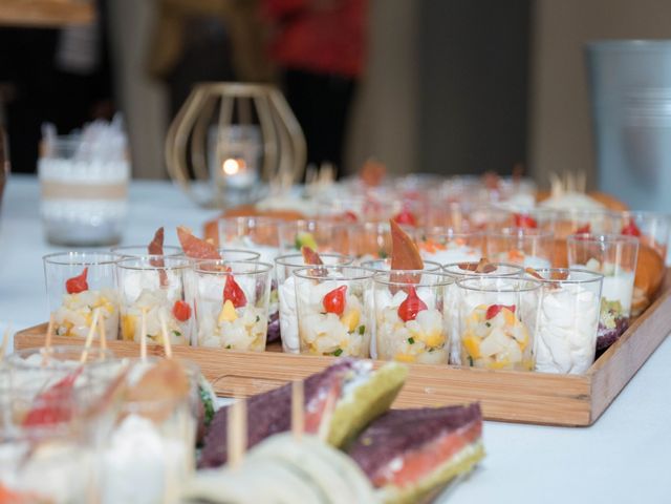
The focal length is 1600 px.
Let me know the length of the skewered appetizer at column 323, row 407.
about 106 mm
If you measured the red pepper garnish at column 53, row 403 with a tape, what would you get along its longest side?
about 35 mm
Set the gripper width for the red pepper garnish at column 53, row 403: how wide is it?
about 17 mm
